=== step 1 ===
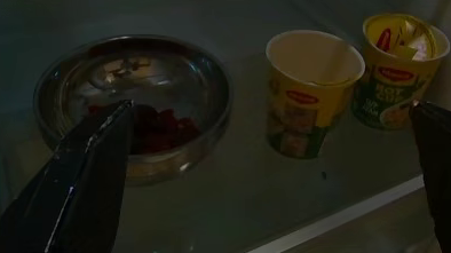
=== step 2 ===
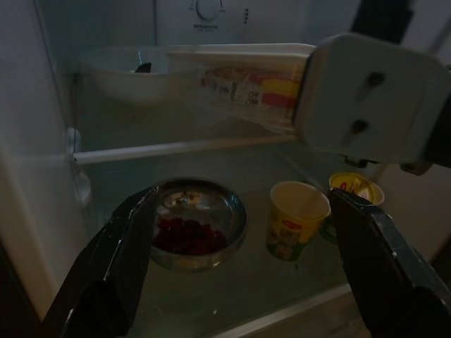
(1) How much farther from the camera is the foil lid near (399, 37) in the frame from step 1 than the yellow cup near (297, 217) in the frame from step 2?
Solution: 3.4 inches.
